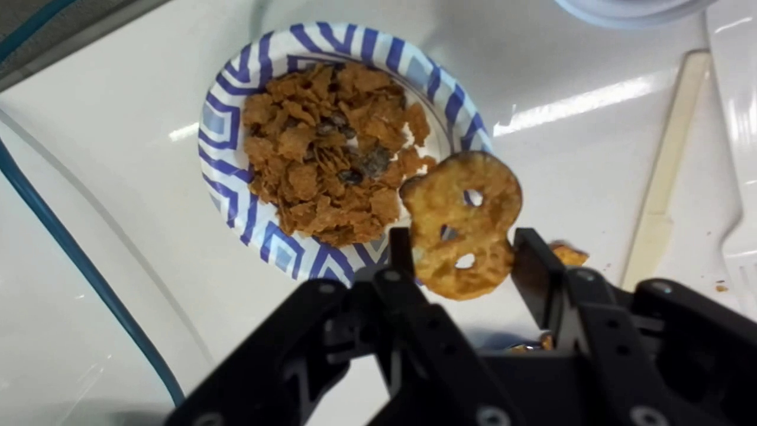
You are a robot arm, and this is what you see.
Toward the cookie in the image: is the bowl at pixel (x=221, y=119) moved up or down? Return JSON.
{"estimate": "down"}
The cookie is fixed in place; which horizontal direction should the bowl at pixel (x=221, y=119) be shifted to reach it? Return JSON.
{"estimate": "right"}
